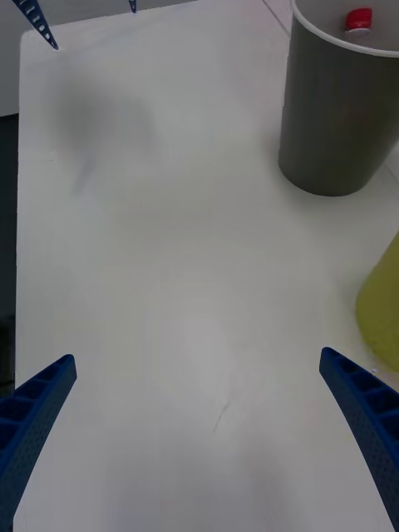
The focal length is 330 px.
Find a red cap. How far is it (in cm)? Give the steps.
Pixel: (358, 18)
Edges: (346, 19), (371, 19)
Apparent size = 371 − 346 = 25 px
Real size ≈ 3.1 cm
Distance from the camera = focal length × real size / apparent size = 330 × 3.1 / 25 = 40.9 cm
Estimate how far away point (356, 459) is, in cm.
34.3
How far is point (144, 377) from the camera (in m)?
0.389
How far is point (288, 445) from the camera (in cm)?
35.2
